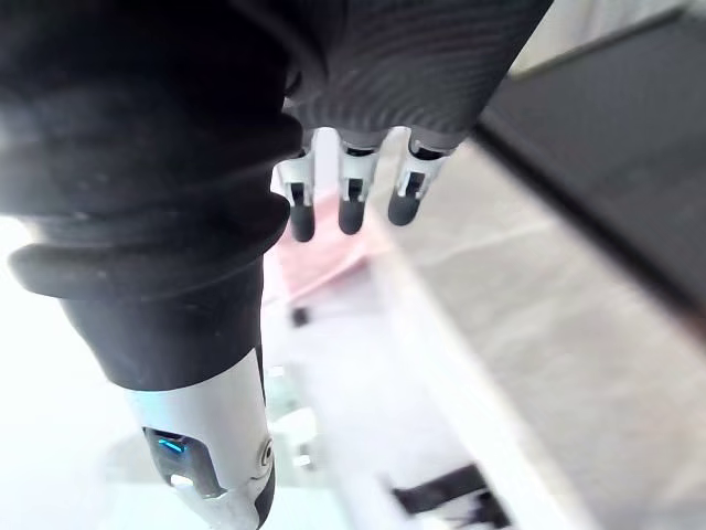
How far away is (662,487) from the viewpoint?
239mm

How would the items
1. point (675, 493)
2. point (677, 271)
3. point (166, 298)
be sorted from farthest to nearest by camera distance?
point (677, 271) > point (675, 493) > point (166, 298)

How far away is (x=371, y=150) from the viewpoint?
14.4cm

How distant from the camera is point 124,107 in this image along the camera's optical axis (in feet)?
0.120

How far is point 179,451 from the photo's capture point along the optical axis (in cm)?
7.5

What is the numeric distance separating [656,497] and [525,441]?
9.1 centimetres

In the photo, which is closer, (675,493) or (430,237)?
(675,493)

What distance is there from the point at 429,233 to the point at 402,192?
0.244 m

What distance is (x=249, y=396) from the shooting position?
8.3cm

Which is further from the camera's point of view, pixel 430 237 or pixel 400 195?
pixel 430 237

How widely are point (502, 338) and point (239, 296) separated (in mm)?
319

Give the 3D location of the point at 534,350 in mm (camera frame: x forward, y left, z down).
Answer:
(312, -177, 68)

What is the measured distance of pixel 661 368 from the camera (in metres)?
0.268

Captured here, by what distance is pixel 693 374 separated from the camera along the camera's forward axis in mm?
258

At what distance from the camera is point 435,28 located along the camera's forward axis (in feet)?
0.222

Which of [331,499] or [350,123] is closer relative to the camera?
[350,123]

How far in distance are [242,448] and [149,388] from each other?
0.030 meters

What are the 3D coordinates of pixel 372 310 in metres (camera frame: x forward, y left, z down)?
(0.903, -0.076, 0.089)

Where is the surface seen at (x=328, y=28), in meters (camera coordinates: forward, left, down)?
(0.051, 0.002, -0.038)

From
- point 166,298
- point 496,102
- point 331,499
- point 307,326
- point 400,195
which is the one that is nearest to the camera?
point 166,298

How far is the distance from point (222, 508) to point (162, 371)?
0.143 feet

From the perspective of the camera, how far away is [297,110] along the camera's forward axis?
0.091 meters

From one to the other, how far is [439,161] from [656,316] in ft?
0.909
